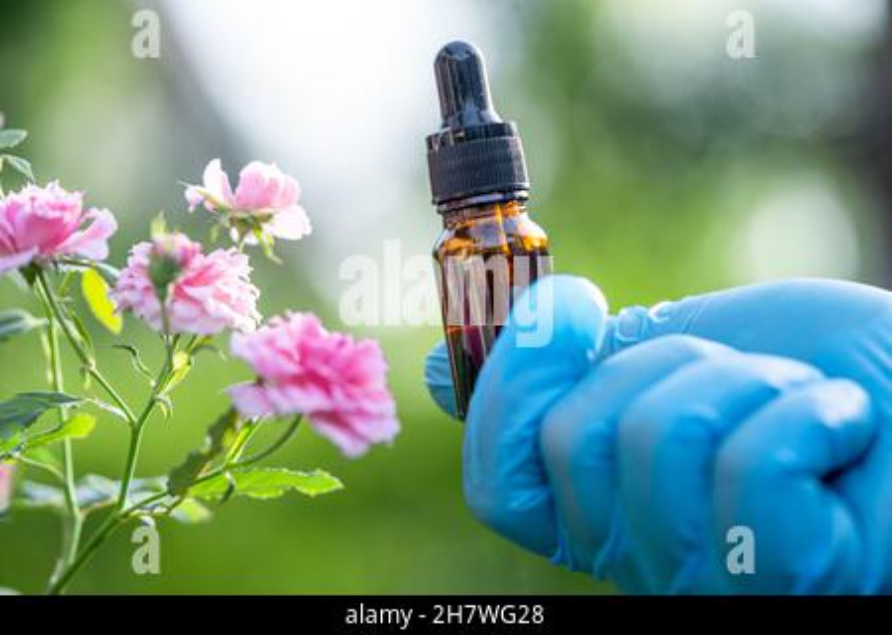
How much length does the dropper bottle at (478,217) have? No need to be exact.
8 cm.

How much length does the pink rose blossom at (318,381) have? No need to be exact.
4 cm.

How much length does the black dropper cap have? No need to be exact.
4 cm.

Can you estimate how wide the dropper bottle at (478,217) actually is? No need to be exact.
2 cm.

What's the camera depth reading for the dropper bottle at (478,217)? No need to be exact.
43 cm.

